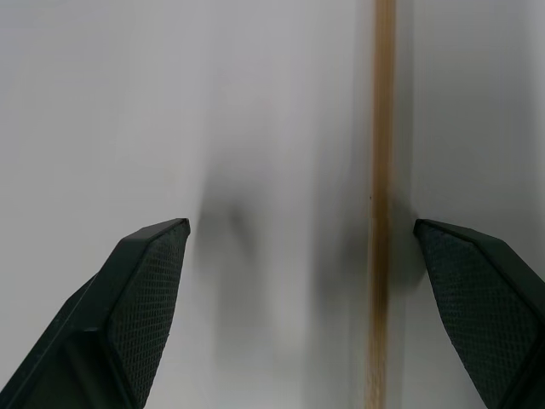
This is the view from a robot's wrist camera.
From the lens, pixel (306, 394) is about four inches away.
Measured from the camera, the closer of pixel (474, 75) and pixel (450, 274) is pixel (450, 274).
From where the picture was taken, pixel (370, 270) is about four inches away.
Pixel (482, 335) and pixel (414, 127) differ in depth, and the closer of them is pixel (482, 335).
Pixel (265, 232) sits four inches from the camera.
